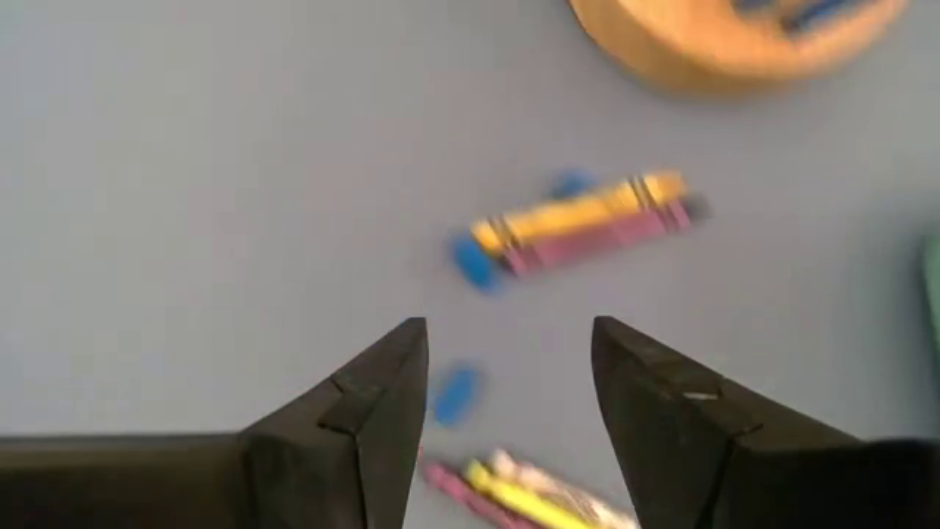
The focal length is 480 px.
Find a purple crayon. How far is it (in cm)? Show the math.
Position in the image: (550, 252)
Edges: (507, 264), (702, 208)
Size in the image = sqrt((702 - 507)^2 + (264 - 208)^2) = 203 px
Real size: about 8.8 cm
Depth = focal length * real size / size in the image = 480 * 8.8 / 203 = 20.8 cm
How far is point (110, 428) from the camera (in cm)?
19.2
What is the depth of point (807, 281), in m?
0.208
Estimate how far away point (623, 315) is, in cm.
20.3
